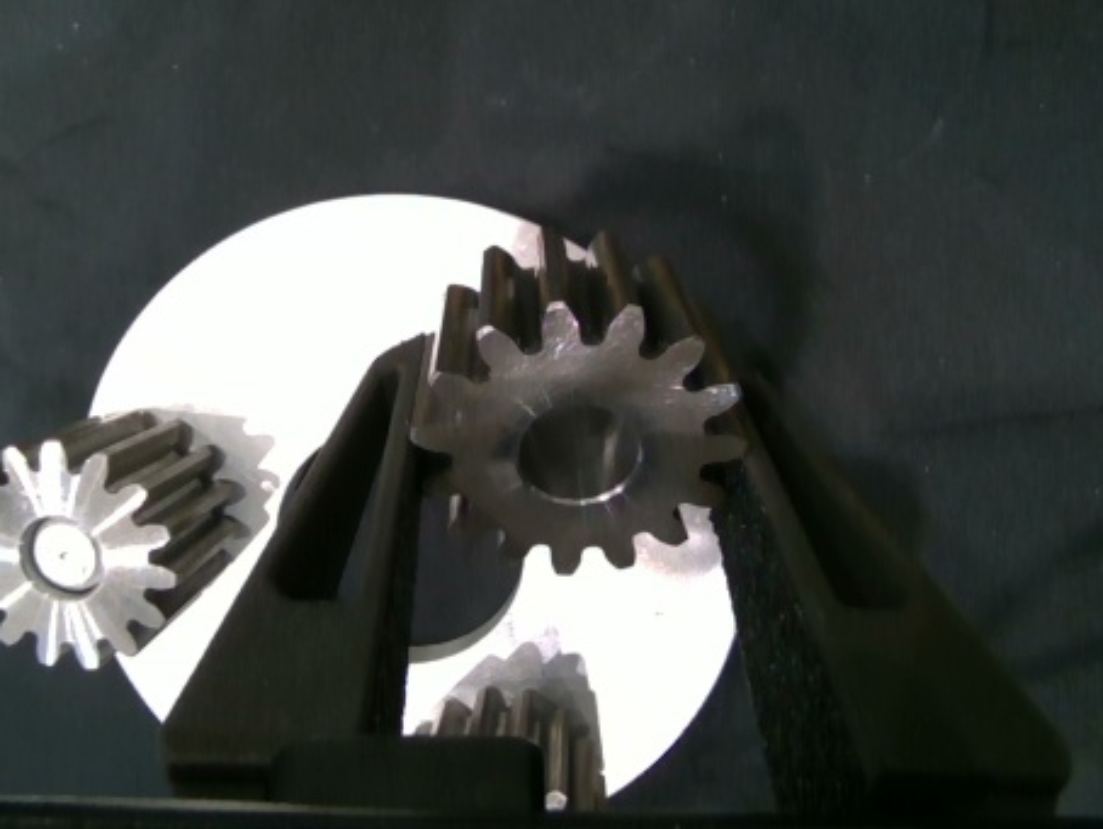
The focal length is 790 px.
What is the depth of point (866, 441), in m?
0.152
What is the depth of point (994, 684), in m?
0.070
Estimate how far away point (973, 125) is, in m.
0.140
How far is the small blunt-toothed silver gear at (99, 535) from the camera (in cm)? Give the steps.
True span ~ 3.8 cm
Opposite edges: (17, 448), (174, 614)
Span in pixels = sqrt((174 - 17)**2 + (614 - 448)**2) = 228 px
Depth = focal length * true span / span in pixels = 790 * 3.8 / 228 = 13.2 cm
